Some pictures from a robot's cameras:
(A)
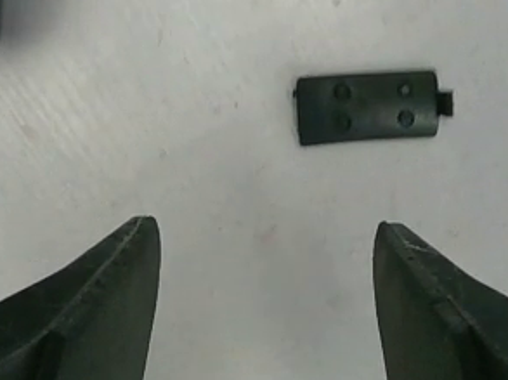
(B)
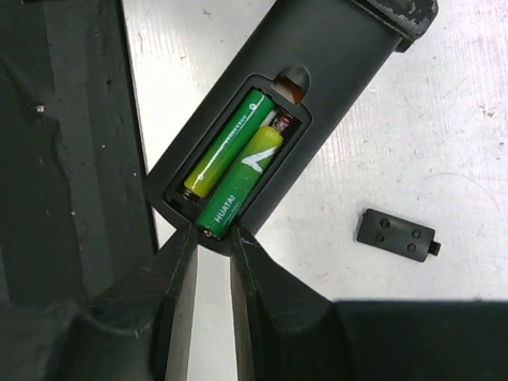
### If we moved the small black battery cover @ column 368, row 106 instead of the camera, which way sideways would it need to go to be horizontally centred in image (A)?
left

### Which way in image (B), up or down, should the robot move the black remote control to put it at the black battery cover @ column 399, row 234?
down

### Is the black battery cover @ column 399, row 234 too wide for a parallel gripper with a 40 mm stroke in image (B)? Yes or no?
No.

